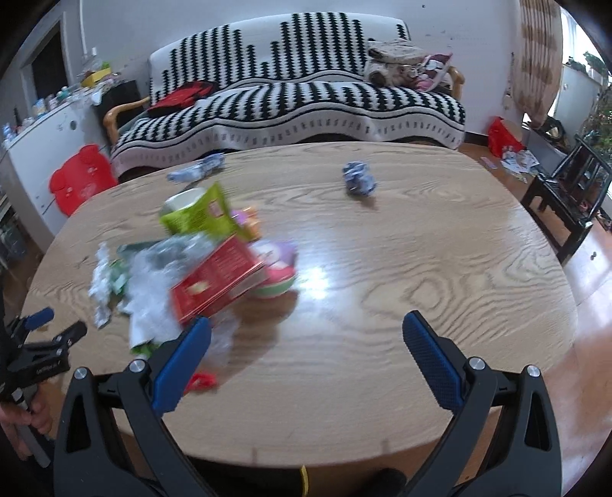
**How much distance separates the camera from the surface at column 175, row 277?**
20 cm.

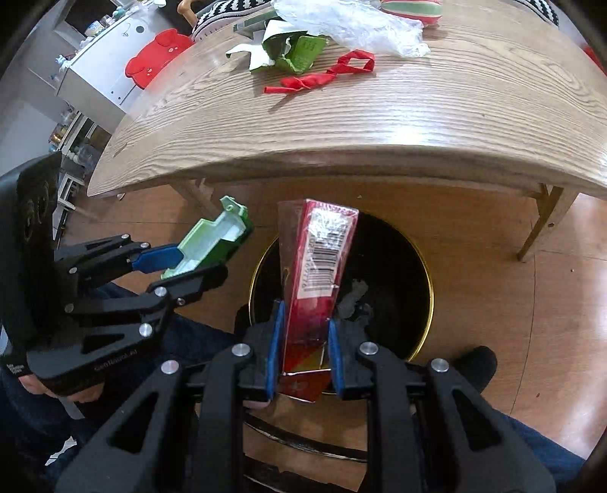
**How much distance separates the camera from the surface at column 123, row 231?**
105 cm.

